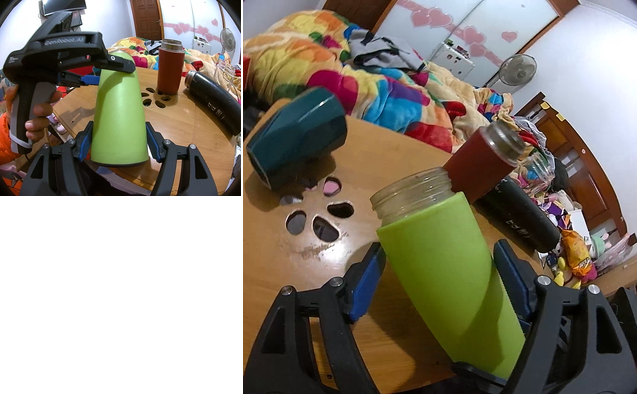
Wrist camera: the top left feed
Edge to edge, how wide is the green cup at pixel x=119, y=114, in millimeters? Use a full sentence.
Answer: The physical width of the green cup at pixel x=119, y=114 comes out to 57mm.
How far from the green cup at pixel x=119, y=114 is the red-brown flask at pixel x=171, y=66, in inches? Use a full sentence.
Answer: A straight line from the red-brown flask at pixel x=171, y=66 to the green cup at pixel x=119, y=114 would be 5.9in long.
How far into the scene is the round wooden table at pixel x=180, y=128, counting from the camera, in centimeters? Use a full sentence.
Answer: The distance from the camera to the round wooden table at pixel x=180, y=128 is 13.7cm.
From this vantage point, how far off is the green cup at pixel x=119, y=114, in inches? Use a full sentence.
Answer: In camera coordinates, the green cup at pixel x=119, y=114 has a depth of 3.6in.
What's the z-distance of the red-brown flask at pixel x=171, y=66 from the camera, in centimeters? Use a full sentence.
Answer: The distance between the lens and the red-brown flask at pixel x=171, y=66 is 15.9cm.
